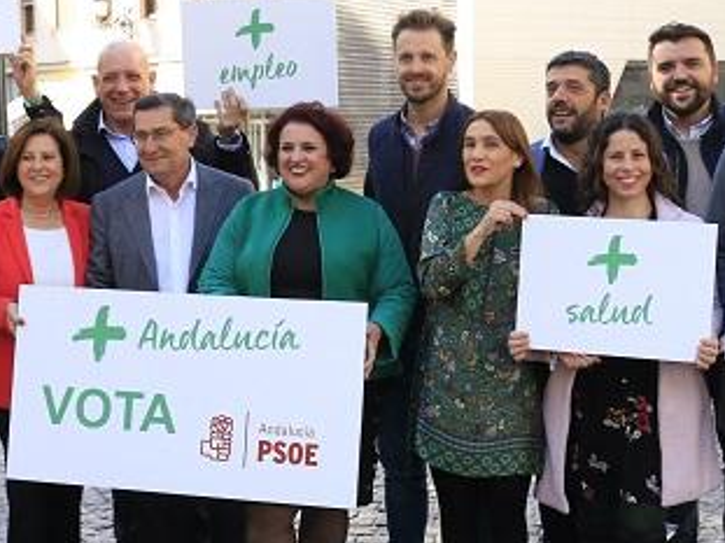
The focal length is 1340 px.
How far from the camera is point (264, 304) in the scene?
4.41 m

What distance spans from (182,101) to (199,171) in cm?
27

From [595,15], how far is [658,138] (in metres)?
17.8

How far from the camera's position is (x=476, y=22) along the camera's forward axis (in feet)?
66.9

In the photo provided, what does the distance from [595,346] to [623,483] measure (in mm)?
488

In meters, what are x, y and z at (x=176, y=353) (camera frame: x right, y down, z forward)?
(-0.63, 0.28, 4.50)

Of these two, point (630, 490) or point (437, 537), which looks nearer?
point (630, 490)

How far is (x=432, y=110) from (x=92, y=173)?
1482mm

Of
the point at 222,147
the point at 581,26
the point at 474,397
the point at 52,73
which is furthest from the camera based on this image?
the point at 52,73

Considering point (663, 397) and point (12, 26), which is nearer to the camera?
point (663, 397)

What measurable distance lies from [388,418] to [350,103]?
1849 centimetres

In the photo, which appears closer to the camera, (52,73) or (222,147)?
(222,147)

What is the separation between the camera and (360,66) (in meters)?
23.0

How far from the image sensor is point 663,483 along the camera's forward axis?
14.6 feet

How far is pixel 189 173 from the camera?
196 inches

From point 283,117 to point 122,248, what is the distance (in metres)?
0.77

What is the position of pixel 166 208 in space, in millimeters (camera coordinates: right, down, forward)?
(-725, -233, 4932)

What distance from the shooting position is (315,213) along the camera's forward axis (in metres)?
4.66

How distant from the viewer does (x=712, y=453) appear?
4538 mm

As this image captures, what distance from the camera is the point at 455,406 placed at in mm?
4442

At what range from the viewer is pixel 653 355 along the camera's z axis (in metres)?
4.29

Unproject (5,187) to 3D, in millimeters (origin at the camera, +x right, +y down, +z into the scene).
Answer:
(-1327, -312, 4927)

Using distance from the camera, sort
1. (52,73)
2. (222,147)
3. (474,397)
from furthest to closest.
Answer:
1. (52,73)
2. (222,147)
3. (474,397)
